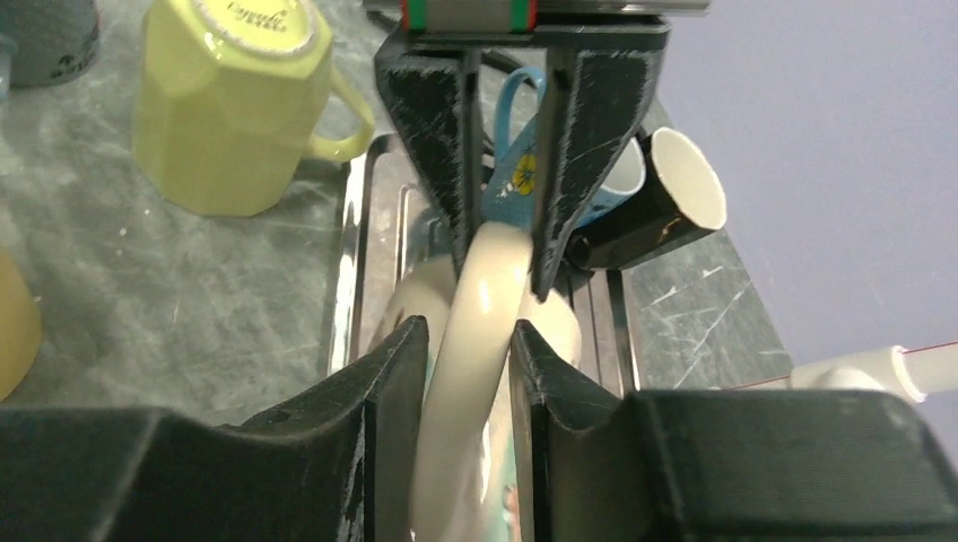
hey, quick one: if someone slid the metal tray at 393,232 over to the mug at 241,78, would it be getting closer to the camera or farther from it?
Closer
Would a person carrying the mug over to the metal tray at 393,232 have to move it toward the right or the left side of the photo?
Right
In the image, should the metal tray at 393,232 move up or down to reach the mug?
Up
